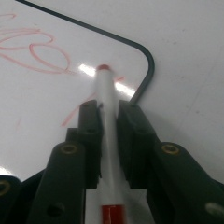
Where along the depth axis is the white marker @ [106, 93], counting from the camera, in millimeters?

116 millimeters

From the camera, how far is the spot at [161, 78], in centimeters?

12.7 centimeters

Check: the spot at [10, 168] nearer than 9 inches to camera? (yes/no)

yes

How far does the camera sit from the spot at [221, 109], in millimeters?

116 millimeters

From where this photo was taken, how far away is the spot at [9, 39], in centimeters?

15.1 centimeters

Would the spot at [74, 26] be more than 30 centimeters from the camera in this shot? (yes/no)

no

